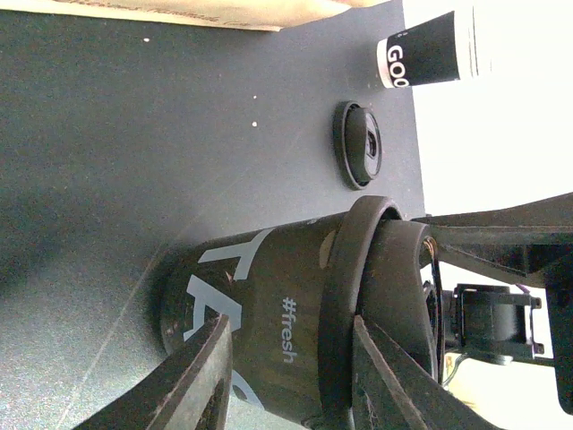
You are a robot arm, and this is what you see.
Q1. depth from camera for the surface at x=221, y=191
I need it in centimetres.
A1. 18.9 centimeters

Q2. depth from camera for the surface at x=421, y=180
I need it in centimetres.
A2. 65.3 centimeters

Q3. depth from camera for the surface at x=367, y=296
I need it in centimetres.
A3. 9.6 centimeters

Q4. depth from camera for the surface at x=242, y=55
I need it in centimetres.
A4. 20.9 centimeters

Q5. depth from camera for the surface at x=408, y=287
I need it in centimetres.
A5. 9.4 centimeters

